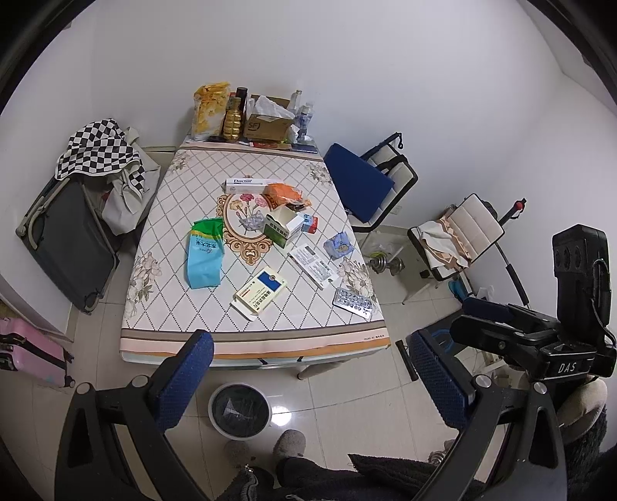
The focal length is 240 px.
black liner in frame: yes
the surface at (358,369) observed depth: 1.310 m
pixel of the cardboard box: (266,123)
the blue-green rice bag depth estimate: 0.570 m
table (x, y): (174,308)
